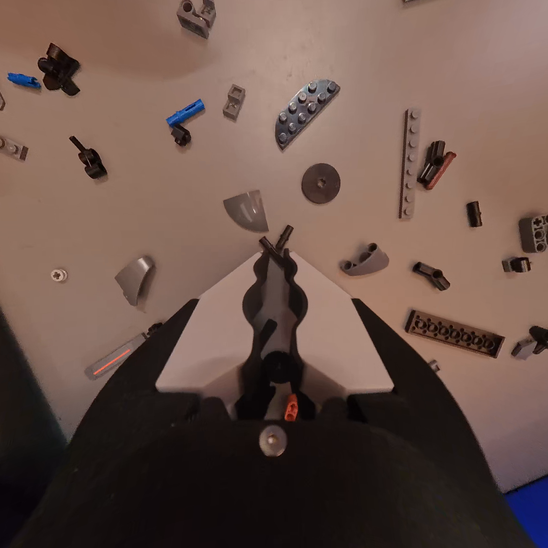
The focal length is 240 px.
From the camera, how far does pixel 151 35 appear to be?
140 mm

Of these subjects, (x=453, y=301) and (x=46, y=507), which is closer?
(x=46, y=507)

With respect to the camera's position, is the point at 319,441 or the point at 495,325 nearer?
the point at 319,441

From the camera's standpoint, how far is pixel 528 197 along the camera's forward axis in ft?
0.500

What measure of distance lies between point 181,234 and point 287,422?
0.133 meters

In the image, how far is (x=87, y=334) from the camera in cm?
16.1

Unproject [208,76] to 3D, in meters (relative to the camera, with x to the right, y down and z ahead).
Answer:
(-0.039, -0.117, 0.143)

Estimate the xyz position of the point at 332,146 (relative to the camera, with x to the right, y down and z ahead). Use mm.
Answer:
(36, -79, 148)

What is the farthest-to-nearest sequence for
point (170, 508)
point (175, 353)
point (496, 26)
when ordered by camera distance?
point (496, 26)
point (175, 353)
point (170, 508)

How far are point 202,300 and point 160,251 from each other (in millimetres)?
81

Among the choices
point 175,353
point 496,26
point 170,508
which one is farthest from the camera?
point 496,26

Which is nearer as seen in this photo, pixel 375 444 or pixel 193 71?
pixel 375 444

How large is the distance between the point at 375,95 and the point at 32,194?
220 millimetres

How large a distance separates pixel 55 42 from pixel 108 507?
22.2 cm

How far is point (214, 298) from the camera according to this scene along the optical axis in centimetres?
9.4

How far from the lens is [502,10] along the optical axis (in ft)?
0.457

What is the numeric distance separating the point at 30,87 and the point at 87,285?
0.120 metres

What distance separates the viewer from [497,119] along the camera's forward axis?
0.147 meters

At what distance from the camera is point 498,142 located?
14.8cm

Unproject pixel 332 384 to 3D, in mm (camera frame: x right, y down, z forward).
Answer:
(16, 30, 64)

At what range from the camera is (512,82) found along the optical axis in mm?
144

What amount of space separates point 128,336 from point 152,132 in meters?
0.132

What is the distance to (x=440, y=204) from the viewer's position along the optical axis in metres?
0.153
